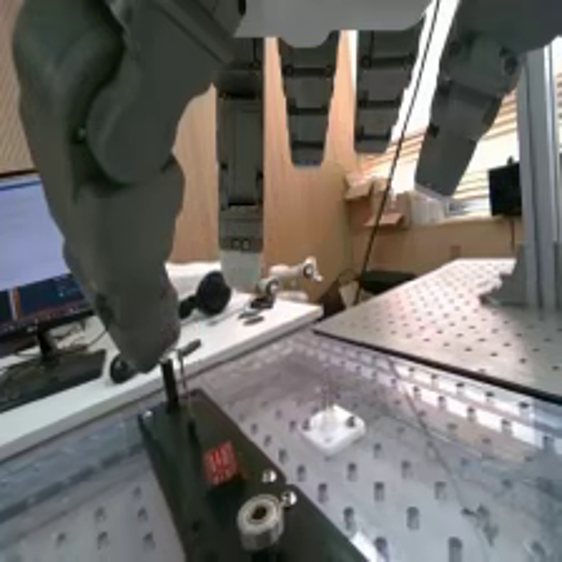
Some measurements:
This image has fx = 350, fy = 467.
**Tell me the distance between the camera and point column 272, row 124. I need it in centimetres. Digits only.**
299.8

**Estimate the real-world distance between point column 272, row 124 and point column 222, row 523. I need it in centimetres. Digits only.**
302.0

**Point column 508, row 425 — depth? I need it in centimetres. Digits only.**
23.2

